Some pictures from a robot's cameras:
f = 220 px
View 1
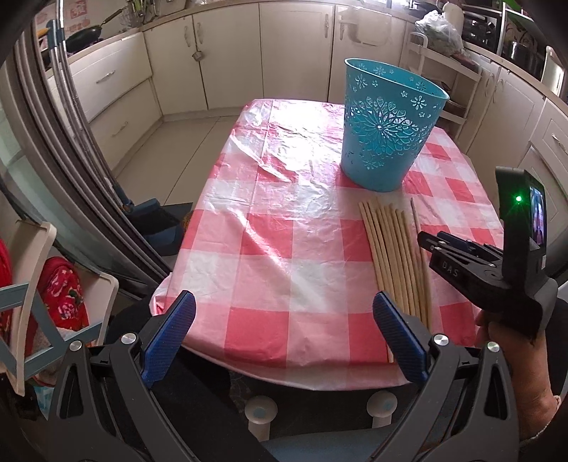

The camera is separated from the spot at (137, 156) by 47 inches.
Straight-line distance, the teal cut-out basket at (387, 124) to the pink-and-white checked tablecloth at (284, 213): 7 inches.
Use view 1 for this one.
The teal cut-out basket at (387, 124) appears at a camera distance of 9 inches.
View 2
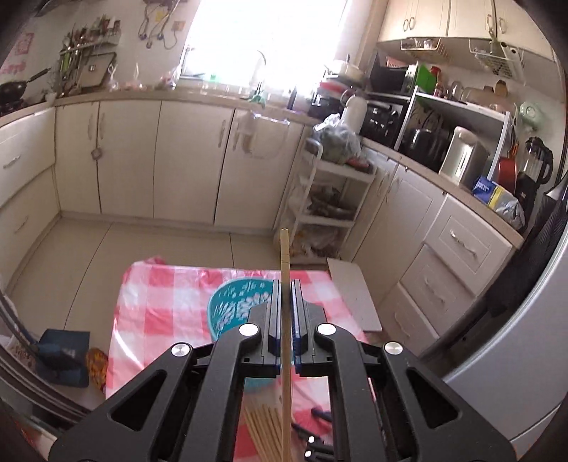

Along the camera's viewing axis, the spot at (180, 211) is 49 inches out.
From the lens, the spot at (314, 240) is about 54 inches away.
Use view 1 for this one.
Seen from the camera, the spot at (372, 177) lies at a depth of 12 inches.
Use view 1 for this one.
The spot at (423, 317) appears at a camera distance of 8 inches.
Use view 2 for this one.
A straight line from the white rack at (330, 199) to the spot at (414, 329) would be 35 inches long.
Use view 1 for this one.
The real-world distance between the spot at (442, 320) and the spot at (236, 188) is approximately 13 inches.
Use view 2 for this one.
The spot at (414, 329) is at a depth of 33 inches.
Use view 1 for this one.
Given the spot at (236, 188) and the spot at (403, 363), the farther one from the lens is the spot at (236, 188).
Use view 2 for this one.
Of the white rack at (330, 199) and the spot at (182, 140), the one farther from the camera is the white rack at (330, 199).
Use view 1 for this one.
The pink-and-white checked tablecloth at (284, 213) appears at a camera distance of 12 inches.
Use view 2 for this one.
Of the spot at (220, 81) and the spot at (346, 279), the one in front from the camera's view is the spot at (346, 279).
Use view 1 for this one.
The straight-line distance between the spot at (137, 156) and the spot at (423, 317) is 64 inches.
